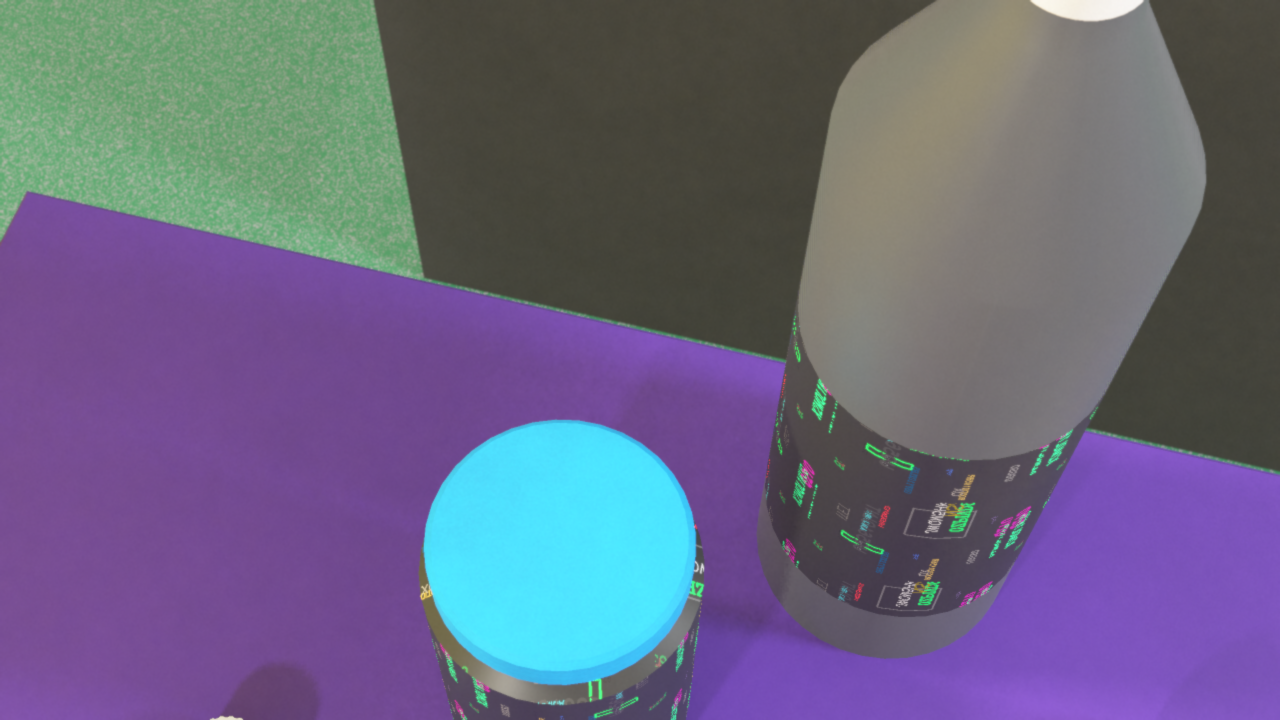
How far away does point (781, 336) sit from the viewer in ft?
4.317

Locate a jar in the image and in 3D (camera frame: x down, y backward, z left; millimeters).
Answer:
(563,579), at (58, -455, 20)

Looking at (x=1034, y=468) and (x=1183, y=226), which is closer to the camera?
(x=1183, y=226)

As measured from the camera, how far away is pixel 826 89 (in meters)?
1.050

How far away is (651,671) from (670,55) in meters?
0.655

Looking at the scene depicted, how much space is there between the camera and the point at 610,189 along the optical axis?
3.944 feet

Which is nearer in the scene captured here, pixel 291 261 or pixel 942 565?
pixel 942 565

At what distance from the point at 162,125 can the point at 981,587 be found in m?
1.071

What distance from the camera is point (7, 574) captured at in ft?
1.952

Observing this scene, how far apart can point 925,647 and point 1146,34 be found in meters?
0.277

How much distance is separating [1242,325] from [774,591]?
2.206 feet

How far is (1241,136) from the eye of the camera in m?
0.994

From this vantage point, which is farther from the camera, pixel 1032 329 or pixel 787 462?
pixel 787 462

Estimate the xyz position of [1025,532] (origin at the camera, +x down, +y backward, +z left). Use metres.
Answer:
(0.052, -0.522, -0.117)

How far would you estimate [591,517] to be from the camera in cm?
46.4

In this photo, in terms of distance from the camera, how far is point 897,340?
0.412 m

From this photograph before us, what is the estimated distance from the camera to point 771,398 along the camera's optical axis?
2.076ft

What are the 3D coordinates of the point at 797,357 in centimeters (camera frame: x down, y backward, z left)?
(-0.1, -47.6, -4.4)
